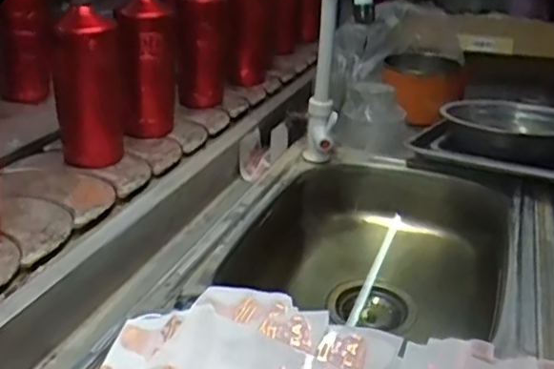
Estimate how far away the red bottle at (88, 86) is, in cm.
77.9
